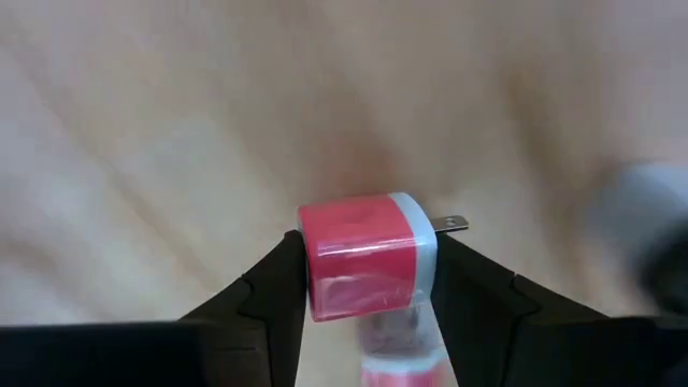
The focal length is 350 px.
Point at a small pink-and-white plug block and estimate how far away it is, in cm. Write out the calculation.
Location: (367, 256)
Endpoints: (308, 264), (437, 244)
Size in the image = √((437 − 308)² + (264 − 244)²) = 131 px
Real size ≈ 3.4 cm
Depth = focal length × real size ÷ size in the image = 350 × 3.4 ÷ 131 = 9.1 cm
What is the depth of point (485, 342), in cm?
7.0
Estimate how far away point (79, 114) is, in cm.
11.8
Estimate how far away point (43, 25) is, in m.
0.104
